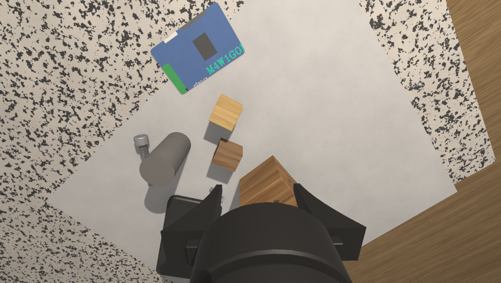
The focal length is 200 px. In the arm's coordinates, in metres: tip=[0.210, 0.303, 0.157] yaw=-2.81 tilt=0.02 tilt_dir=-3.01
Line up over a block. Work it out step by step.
Block: pixel (267, 184)
Going straight down, the gripper lands at: (252, 149)
Error right in the image ~ 0.013 m
Error up in the image ~ -0.019 m
Image right, in the arm's axes = (cos(yaw), sin(yaw)) = (cos(-2.81), sin(-2.81)) = (-0.946, -0.326)
Image up, in the arm's axes = (-sin(yaw), cos(yaw)) = (0.326, -0.946)
Move = error right * image right + error up * image up = 0.013 * (-0.946, -0.326) + (-0.019) * (0.326, -0.946) = (-0.018, 0.014) m
Goal = tip + move = (0.210, 0.303) + (-0.018, 0.014) = (0.192, 0.317) m
Length of the move = sqrt((-0.018)**2 + 0.014**2) = 0.023 m
Lined up to begin with (within 0.02 m)? 0.023 >= 0.02, so no
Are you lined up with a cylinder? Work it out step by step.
Cylinder: pixel (165, 160)
Going straight down, the gripper lands at: (252, 149)
Error right in the image ~ -0.084 m
Error up in the image ~ 0.020 m (as if seen from straight overhead; perspective puts the point's pixel below the landing spot)
Image right, in the arm's axes = (cos(yaw), sin(yaw)) = (cos(-2.81), sin(-2.81)) = (-0.946, -0.326)
Image up, in the arm's axes = (-sin(yaw), cos(yaw)) = (0.326, -0.946)
Move = error right * image right + error up * image up = -0.084 * (-0.946, -0.326) + 0.020 * (0.326, -0.946) = (0.086, 0.008) m
Goal = tip + move = (0.210, 0.303) + (0.086, 0.008) = (0.296, 0.311) m
Length of the move = sqrt(0.086**2 + 0.008**2) = 0.086 m
Lined up (within 0.02 m)? 0.086 >= 0.02, so no
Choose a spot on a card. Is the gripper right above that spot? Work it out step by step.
Card: pixel (198, 49)
Going straight down, the gripper lands at: (252, 149)
Error right in the image ~ -0.057 m
Error up in the image ~ 0.117 m
Image right, in the arm's axes = (cos(yaw), sin(yaw)) = (cos(-2.81), sin(-2.81)) = (-0.946, -0.326)
Image up, in the arm's axes = (-sin(yaw), cos(yaw)) = (0.326, -0.946)
Move = error right * image right + error up * image up = -0.057 * (-0.946, -0.326) + 0.117 * (0.326, -0.946) = (0.092, -0.092) m
Goal = tip + move = (0.210, 0.303) + (0.092, -0.092) = (0.302, 0.211) m
Length of the move = sqrt(0.092**2 + (-0.092)**2) = 0.130 m
Lined up (within 0.02 m)? 0.130 >= 0.02, so no
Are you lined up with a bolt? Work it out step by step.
Bolt: pixel (143, 146)
Going straight down, the gripper lands at: (252, 149)
Error right in the image ~ -0.130 m
Error up in the image ~ 0.011 m
Image right, in the arm's axes = (cos(yaw), sin(yaw)) = (cos(-2.81), sin(-2.81)) = (-0.946, -0.326)
Image up, in the arm's axes = (-sin(yaw), cos(yaw)) = (0.326, -0.946)
Move = error right * image right + error up * image up = -0.130 * (-0.946, -0.326) + 0.011 * (0.326, -0.946) = (0.127, 0.032) m
Goal = tip + move = (0.210, 0.303) + (0.127, 0.032) = (0.337, 0.335) m
Length of the move = sqrt(0.127**2 + 0.032**2) = 0.131 m
Lined up (within 0.02 m)? 0.131 >= 0.02, so no
